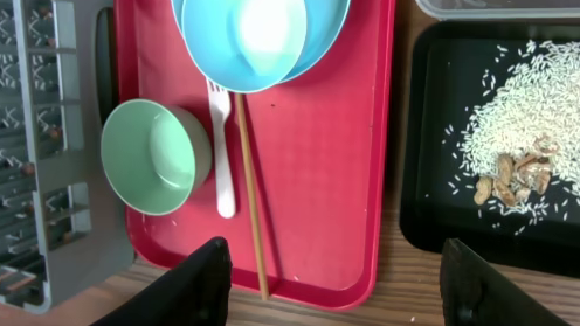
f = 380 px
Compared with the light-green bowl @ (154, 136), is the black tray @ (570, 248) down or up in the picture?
down

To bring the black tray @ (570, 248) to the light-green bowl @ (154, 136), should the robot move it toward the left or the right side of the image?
left

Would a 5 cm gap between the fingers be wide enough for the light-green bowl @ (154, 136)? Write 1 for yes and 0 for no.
0

